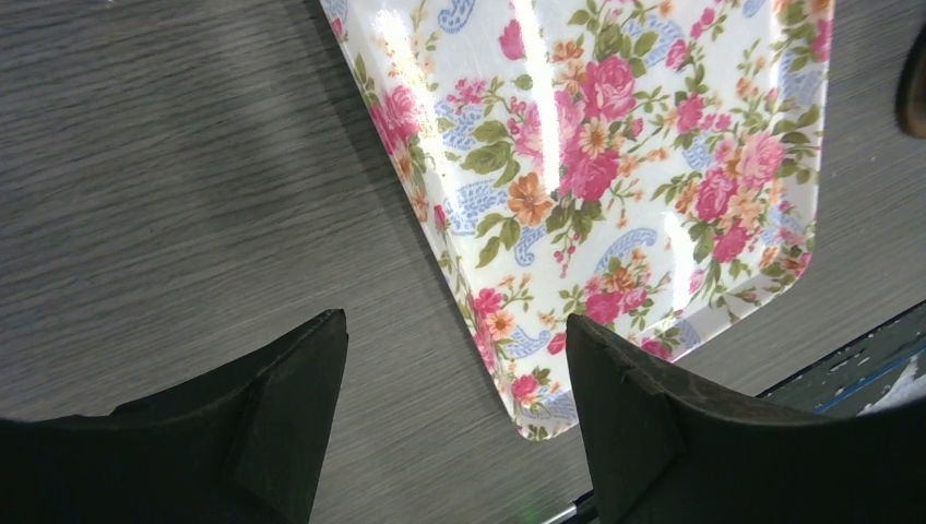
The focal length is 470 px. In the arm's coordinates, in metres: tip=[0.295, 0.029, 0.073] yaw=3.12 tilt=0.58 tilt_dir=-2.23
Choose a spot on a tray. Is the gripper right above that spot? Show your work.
Tray: at (600, 126)
Spot straight below the gripper: (405, 251)
Gap right in the picture ~ 0.090 m
Gap up in the picture ~ 0.049 m
Picture right, in the arm's axes = (cos(yaw), sin(yaw)) = (cos(3.12), sin(3.12)) = (-1.000, 0.022)
Picture up, in the arm's axes = (-sin(yaw), cos(yaw)) = (-0.022, -1.000)
Move = gap right * picture right + gap up * picture up = 0.090 * (-1.000, 0.022) + 0.049 * (-0.022, -1.000) = (-0.091, -0.047) m
Target = tip + move = (0.295, 0.029) + (-0.091, -0.047) = (0.204, -0.018) m
Distance to move = sqrt((-0.091)**2 + (-0.047)**2) = 0.102 m
Lined up (within 0.02 m)? 0.102 >= 0.02, so no
